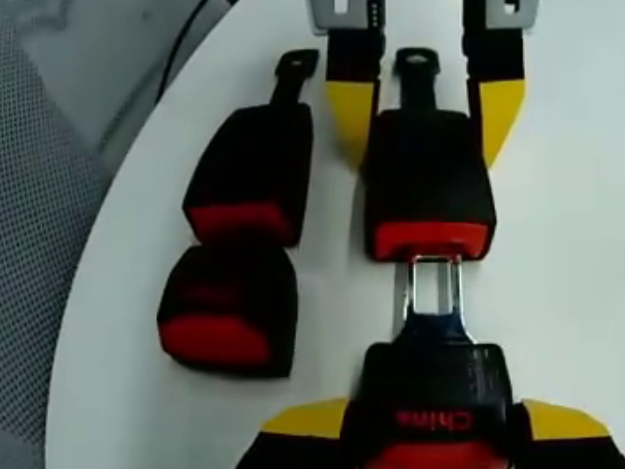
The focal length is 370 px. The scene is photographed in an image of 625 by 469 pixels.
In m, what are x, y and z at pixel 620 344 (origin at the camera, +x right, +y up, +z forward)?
(0.129, -0.051, 0.117)

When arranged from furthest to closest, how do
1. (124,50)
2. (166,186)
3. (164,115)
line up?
1. (124,50)
2. (164,115)
3. (166,186)

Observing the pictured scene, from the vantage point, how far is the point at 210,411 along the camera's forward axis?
0.468ft

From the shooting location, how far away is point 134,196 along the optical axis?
21.2cm

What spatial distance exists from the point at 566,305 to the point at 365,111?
125 mm

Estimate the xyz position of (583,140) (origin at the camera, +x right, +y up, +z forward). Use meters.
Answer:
(0.158, 0.058, 0.175)

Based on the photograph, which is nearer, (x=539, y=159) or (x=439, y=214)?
(x=439, y=214)

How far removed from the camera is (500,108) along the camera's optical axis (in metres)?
0.14

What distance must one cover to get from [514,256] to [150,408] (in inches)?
7.13

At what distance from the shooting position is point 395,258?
0.505 feet

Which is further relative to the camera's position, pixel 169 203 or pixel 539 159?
pixel 169 203

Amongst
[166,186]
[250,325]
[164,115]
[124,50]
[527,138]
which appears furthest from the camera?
[124,50]

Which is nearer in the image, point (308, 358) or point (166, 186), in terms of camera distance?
point (308, 358)

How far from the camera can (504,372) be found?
0.11m

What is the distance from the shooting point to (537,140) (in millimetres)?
181

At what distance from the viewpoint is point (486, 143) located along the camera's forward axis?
0.514 ft

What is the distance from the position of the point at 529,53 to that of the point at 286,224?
22.5 cm

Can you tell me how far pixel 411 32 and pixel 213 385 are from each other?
0.881 feet

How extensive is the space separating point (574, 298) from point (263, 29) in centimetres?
30.5

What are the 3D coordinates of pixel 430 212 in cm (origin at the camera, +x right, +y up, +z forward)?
(4.5, 0.8, 13.8)

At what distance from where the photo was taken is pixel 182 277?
142 millimetres

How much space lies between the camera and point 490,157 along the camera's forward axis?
16.1cm

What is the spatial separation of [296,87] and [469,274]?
0.15 m
